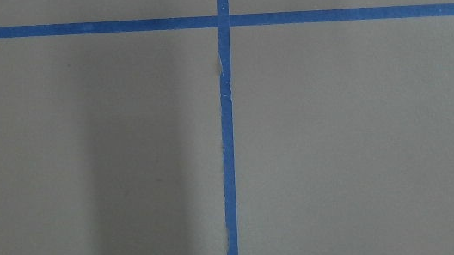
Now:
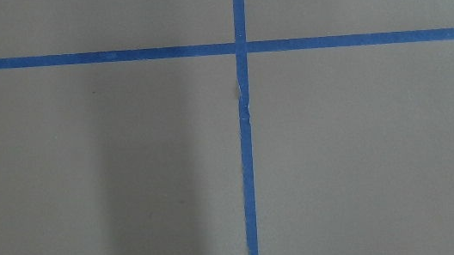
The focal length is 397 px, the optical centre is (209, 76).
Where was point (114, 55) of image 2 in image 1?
[91, 27]
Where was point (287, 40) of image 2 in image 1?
[272, 14]
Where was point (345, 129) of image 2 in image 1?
[329, 107]
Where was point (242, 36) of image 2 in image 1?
[224, 9]
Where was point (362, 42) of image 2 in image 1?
[350, 17]
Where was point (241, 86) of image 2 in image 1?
[222, 61]
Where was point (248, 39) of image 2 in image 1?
[230, 13]
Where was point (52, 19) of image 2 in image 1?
out of view
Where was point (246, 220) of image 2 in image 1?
[225, 200]
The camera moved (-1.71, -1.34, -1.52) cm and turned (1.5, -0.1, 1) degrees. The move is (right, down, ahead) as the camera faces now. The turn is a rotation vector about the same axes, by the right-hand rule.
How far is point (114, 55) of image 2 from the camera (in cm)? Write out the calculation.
Same point in image 1: (91, 27)
Lens distortion: small
Corrected for the turn = (91, 27) rotated by (-1.5, 0.1, -1) degrees = (91, 40)
Disparity in x = 91 - 114 = -23 px
Pixels from centre = 91 - 209 = -118 px
Depth = (focal length * move right - pixels from centre * move ahead) / disparity = (397 * (-1.71) - (-118) * (-1.52)) / (-23) = (-678.87 - 179.36) / (-23) = -858.23 / (-23) = 37.3 cm
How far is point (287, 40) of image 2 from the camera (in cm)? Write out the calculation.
Same point in image 1: (272, 14)
Lens distortion: small
Corrected for the turn = (272, 14) rotated by (-1.5, 0.1, -1) degrees = (271, 23)
Disparity in y = 23 - 40 = -17 px
Pixels from centre = 23 - 76 = -53 px
Depth = (focal length * move down - pixels from centre * move ahead) / disparity = (397 * (-1.34) - (-53) * (-1.52)) / (-17) = (-531.98 - 80.56) / (-17) = -612.54 / (-17) = 36.0 cm
